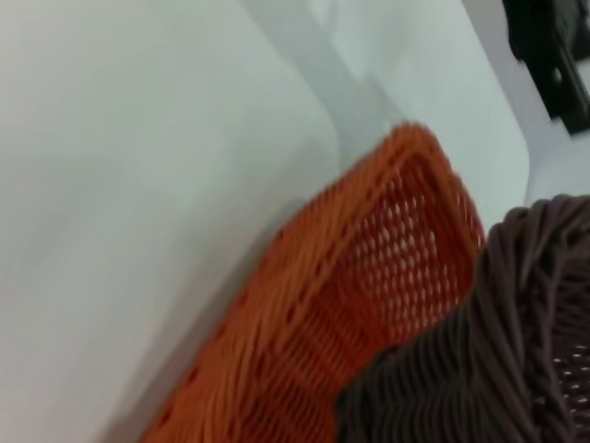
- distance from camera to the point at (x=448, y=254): 46.5 centimetres
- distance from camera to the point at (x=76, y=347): 31.3 centimetres
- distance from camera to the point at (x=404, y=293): 47.1 centimetres
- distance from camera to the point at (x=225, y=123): 40.3 centimetres
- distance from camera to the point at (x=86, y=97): 33.4 centimetres
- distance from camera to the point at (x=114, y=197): 33.8 centimetres
